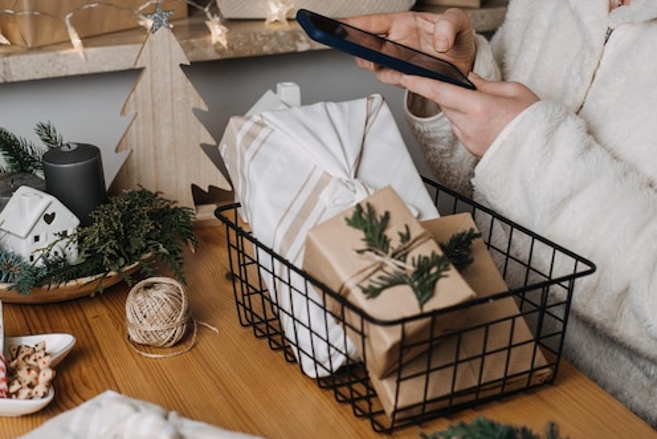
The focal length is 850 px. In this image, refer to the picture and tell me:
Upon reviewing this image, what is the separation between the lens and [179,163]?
4.51ft

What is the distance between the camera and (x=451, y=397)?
0.86m

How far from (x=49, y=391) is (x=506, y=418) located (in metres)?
0.47

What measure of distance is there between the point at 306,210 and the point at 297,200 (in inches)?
0.7

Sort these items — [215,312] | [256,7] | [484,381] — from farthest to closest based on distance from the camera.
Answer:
[256,7], [215,312], [484,381]

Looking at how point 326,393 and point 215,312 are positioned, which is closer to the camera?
point 326,393

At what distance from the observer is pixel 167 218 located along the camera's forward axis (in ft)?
3.83

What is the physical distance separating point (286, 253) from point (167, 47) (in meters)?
0.54

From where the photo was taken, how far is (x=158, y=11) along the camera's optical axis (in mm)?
1335

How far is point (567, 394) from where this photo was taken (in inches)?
36.3

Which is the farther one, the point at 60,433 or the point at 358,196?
the point at 358,196

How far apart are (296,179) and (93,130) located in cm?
73

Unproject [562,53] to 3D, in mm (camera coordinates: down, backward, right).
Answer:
(-259, -1339, 365)

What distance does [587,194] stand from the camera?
3.42 ft

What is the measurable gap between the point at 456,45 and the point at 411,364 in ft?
2.22

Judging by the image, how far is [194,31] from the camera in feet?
5.14

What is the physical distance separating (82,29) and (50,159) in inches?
18.1

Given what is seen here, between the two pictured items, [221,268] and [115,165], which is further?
[115,165]

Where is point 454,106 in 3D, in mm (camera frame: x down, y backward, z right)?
(-138, -1051, 155)

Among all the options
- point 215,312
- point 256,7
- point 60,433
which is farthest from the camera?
point 256,7

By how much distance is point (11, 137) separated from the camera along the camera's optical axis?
1.22 metres

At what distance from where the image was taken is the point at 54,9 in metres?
1.45

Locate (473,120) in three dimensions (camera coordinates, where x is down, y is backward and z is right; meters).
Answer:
(-0.12, -1.04, 0.18)
